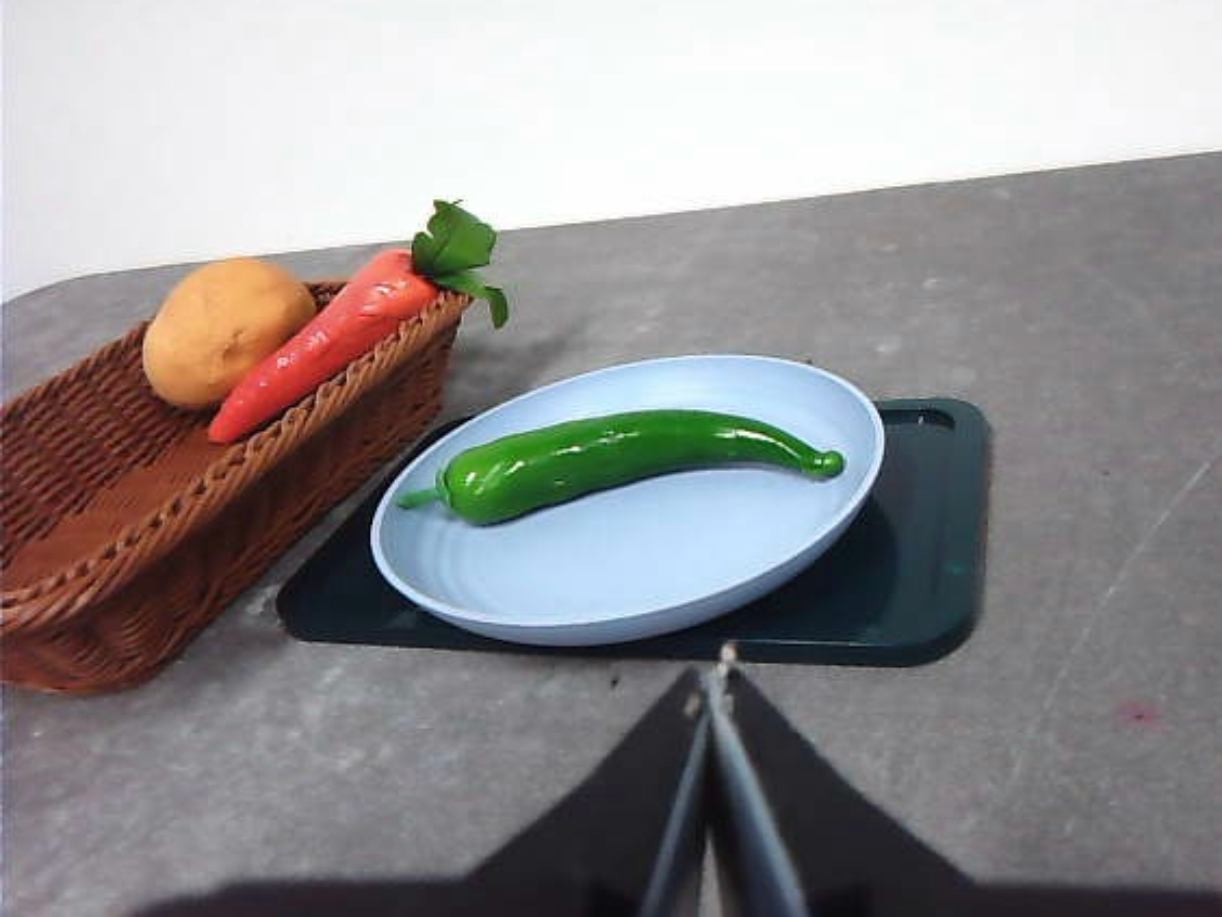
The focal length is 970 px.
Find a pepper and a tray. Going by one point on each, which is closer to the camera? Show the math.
Pepper: at (618, 456), depth ≈ 40.0 cm
Tray: at (921, 575), depth ≈ 33.1 cm
Compare the depths: 33.1 < 40.0
Answer: tray
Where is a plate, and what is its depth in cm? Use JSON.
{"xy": [631, 560], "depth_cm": 36.8}
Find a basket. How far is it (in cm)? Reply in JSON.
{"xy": [176, 532], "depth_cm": 33.5}
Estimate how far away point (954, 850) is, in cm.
24.7
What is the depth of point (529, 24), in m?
0.69
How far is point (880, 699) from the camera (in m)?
0.29
